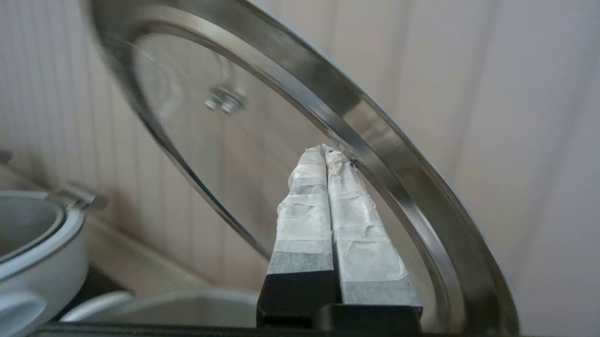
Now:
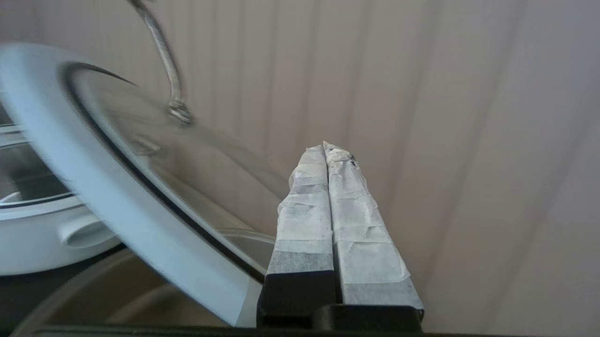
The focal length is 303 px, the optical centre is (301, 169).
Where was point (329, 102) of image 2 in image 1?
[283, 151]
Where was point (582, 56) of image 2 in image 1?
[510, 110]
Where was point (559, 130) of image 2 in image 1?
[500, 174]
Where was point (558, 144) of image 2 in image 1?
[501, 187]
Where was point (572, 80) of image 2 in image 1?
[505, 130]
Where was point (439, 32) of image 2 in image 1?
[386, 86]
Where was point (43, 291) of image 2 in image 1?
out of view
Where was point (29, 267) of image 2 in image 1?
out of view
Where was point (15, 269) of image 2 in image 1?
out of view
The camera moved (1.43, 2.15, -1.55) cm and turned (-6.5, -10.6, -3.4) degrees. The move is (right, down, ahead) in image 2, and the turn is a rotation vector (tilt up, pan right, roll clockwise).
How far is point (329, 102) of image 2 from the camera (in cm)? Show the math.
Same point in image 1: (283, 151)
Lens distortion: small
Without the rotation = (283, 151) rotated by (6.5, 10.6, 3.4) degrees = (342, 116)
Shift in y = 116 - 102 = 14 px
Pixels from centre = 116 - 169 = -53 px
Depth = (focal length × move down - pixels from centre × move ahead) / shift = (303 × 2.15 - (-53) × (-1.55)) / 14 = (651.45 - 82.15) / 14 = 569.3 / 14 = 40.7 cm
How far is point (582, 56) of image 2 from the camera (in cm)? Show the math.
Same point in image 1: (510, 110)
Lens distortion: small
Without the rotation = (510, 110) rotated by (6.5, 10.6, 3.4) degrees = (620, 77)
Shift in x = 620 - 582 = 38 px
Pixels from centre = 620 - 301 = 319 px
Depth = (focal length × move right - pixels from centre × move ahead) / shift = (303 × 1.43 - 319 × (-1.55)) / 38 = (433.29 - (-494.45)) / 38 = 927.74 / 38 = 24.4 cm
